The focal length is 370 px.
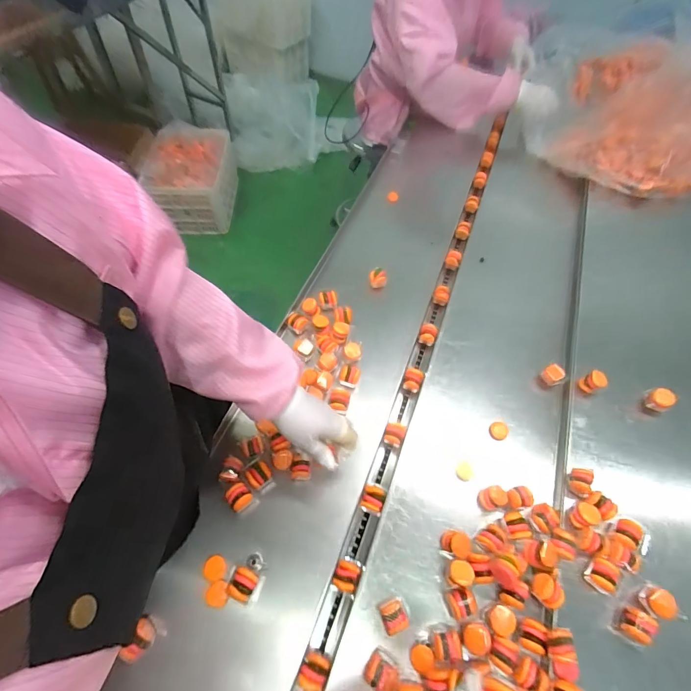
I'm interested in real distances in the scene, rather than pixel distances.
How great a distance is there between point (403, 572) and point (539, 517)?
197 mm

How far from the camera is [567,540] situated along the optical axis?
470 mm

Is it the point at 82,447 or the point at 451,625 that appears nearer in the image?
the point at 82,447

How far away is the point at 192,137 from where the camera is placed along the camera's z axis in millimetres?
1762

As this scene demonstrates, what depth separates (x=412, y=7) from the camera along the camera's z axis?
2.916 ft

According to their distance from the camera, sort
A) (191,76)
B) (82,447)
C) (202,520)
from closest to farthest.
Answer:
(82,447) < (202,520) < (191,76)

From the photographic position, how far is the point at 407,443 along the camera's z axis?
1.926 ft

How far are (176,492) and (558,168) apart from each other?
1020 mm

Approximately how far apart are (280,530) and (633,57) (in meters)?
1.44

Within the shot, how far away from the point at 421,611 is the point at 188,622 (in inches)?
11.60

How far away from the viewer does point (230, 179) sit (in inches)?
75.91

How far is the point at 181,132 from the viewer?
1.79 meters

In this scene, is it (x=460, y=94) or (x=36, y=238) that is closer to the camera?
(x=36, y=238)

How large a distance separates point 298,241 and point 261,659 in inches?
77.91

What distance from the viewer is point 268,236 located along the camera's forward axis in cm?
218.8

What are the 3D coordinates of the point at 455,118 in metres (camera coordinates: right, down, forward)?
(0.297, -0.611, 1.008)

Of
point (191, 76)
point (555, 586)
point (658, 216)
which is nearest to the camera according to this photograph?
point (555, 586)

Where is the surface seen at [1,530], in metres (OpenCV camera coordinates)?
(-0.176, 0.094, 0.191)

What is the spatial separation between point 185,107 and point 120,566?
2.80m

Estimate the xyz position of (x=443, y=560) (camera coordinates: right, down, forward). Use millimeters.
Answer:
(128, 281, 489)

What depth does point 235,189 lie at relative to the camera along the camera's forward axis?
2000 mm

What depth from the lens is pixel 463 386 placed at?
0.62 meters

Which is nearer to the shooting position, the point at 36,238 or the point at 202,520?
the point at 36,238
